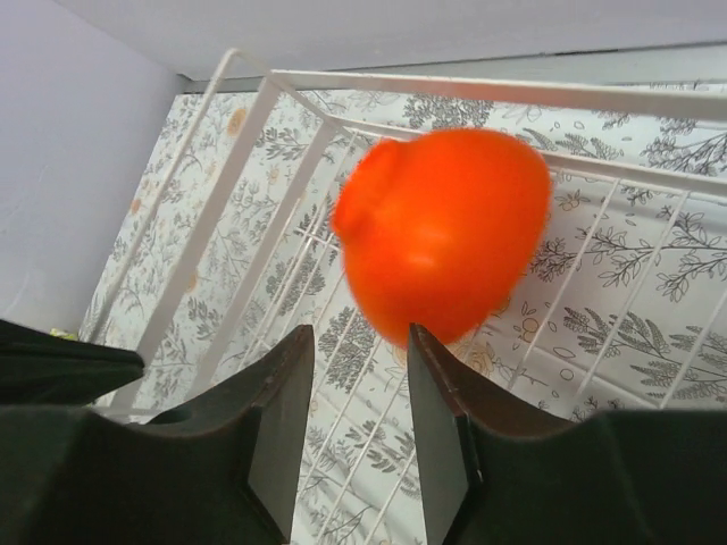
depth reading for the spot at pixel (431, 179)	0.171m
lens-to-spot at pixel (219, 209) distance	0.304m
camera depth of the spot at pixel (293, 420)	0.106m
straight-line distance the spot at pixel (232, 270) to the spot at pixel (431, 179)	0.331m
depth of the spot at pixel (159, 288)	0.556m
